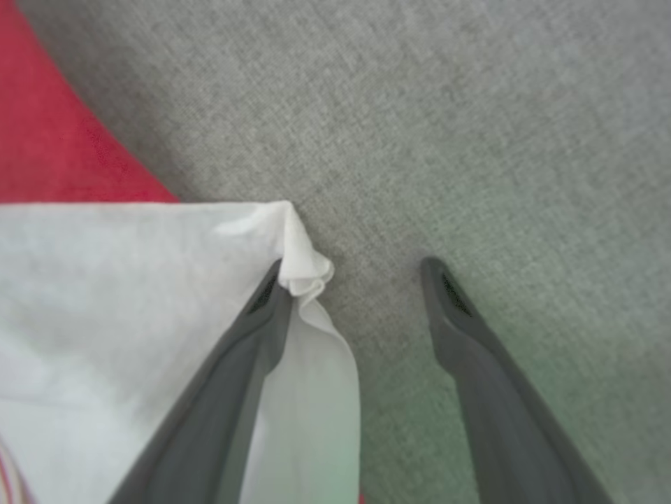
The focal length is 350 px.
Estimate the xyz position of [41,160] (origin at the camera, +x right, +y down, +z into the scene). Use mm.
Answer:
(-75, -23, 87)

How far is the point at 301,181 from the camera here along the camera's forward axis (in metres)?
0.086

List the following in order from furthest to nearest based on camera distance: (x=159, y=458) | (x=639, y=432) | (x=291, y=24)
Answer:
(x=639, y=432) > (x=291, y=24) > (x=159, y=458)

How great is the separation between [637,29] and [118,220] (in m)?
0.139

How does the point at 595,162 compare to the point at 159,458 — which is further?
the point at 595,162

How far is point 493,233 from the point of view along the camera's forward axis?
0.087 meters

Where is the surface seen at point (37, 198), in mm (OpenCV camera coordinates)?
(-77, -14, 89)

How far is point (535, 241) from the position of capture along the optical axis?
0.087m

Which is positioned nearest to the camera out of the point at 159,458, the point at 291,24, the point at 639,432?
the point at 159,458

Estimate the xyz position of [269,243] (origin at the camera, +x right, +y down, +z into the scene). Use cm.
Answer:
(-1.7, -0.2, 9.0)

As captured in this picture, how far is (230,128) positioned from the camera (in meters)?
0.084

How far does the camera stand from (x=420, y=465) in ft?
0.338

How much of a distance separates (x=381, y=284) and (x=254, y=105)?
0.180 feet

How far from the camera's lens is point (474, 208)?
0.281ft

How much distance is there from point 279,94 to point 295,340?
63mm

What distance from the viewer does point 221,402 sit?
6.7cm

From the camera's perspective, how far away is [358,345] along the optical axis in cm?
9.5

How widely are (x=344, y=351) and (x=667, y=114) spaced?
10.6 cm

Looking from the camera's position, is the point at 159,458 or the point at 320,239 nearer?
the point at 159,458

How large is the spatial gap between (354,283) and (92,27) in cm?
8.9

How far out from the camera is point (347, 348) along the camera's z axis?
9.5 centimetres

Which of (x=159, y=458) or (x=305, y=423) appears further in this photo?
(x=305, y=423)

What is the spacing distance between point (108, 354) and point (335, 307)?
0.065 m
